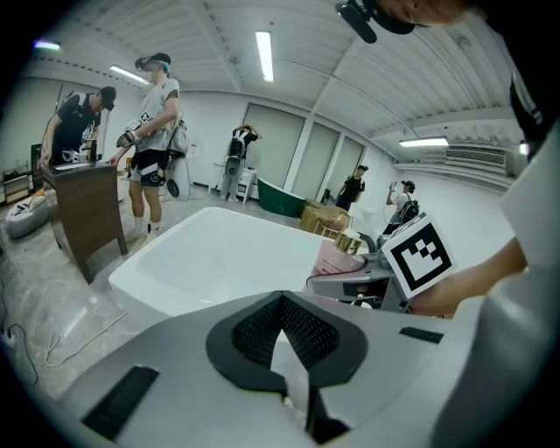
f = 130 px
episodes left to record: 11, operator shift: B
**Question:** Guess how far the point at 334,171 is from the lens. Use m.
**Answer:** 3.50

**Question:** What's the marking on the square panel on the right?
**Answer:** It has a blocky black-and-white pattern like a fiducial marker.

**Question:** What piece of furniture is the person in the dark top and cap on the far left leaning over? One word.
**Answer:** desk

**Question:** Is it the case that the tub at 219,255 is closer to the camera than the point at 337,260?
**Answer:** Nope.

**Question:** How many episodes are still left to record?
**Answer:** There are 11 episodes left to record.

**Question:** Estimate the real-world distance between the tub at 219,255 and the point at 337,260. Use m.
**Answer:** 0.87

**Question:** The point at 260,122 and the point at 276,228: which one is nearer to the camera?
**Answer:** point at 276,228

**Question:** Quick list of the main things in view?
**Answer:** white tub, green tub, brown desk, people, ceiling lights, black-and-white marker

